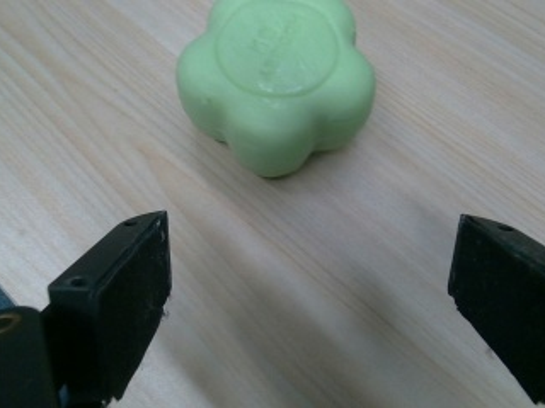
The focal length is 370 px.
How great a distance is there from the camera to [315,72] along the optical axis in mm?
112

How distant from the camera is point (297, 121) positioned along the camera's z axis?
0.110m

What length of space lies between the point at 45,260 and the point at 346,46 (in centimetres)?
12.6

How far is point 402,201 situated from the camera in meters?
0.139

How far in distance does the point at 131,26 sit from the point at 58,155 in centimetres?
6.5

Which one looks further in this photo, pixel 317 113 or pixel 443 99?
pixel 443 99

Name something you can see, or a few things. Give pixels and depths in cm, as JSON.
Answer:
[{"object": "green soap", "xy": [278, 80], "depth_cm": 11.1}]

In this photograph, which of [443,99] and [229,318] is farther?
[443,99]

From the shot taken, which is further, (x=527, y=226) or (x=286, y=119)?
(x=527, y=226)

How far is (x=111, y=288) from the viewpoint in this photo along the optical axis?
2.57 inches

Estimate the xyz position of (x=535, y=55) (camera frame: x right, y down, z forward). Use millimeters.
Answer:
(115, -65, 160)

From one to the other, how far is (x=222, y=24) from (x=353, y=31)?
0.142 feet

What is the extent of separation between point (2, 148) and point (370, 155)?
0.143 metres

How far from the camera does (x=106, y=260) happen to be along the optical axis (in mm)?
69

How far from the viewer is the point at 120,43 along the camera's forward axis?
15.8 cm

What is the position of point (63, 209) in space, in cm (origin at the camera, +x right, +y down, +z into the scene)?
(-7.7, 0.2, 13.7)

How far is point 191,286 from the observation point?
0.424 feet

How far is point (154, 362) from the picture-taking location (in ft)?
0.401
